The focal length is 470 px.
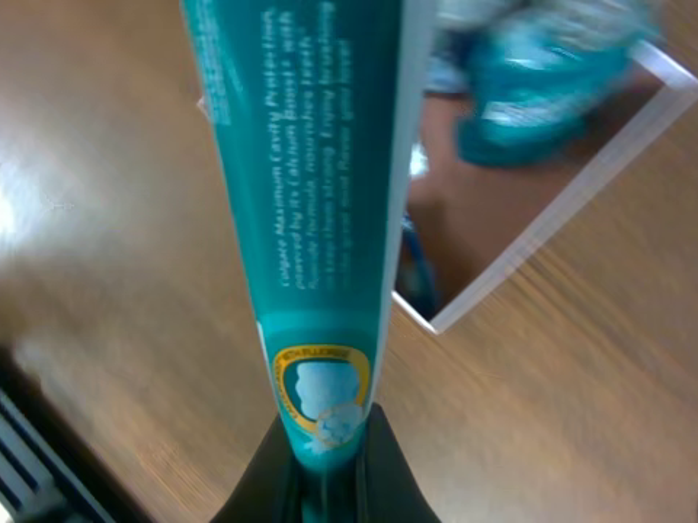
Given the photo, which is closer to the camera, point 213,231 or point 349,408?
point 349,408

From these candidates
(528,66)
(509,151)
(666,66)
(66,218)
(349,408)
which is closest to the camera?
(349,408)

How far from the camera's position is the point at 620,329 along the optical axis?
1.101ft

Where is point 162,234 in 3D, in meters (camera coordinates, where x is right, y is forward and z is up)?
(-0.152, 0.373, 0.022)

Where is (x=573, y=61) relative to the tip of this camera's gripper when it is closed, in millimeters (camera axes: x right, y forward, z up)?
(111, 130, 127)

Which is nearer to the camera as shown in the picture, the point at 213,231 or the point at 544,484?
the point at 544,484

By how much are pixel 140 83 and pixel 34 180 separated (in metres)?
0.126

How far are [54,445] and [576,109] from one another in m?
0.427

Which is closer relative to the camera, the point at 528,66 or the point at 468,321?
the point at 528,66

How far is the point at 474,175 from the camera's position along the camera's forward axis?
0.357 metres

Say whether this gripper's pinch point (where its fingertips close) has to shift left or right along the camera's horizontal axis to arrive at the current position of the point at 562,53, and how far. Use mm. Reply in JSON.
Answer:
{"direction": "right", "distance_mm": 104}

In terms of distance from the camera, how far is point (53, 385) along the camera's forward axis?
36.6 cm

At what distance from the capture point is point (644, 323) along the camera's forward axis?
335mm

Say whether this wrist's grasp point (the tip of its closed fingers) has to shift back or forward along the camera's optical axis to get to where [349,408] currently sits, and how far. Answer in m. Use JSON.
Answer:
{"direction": "back", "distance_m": 0.031}

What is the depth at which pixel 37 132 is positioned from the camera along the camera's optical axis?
0.395 m

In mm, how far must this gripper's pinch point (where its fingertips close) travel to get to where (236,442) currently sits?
285

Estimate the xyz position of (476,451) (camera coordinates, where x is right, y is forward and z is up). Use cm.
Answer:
(8.8, 33.5, -13.2)

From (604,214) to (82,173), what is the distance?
41.2cm

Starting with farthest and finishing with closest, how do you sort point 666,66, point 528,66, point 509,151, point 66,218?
1. point 66,218
2. point 666,66
3. point 509,151
4. point 528,66

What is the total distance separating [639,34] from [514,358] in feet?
0.681

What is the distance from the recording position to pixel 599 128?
35.3cm

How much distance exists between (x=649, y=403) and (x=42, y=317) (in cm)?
46.0

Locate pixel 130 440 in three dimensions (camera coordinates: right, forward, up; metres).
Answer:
(-0.171, 0.356, -0.141)

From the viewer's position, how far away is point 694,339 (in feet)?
1.086

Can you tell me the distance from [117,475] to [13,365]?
0.129 m

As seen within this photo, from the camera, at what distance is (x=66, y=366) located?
367mm

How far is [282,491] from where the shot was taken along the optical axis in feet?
0.207
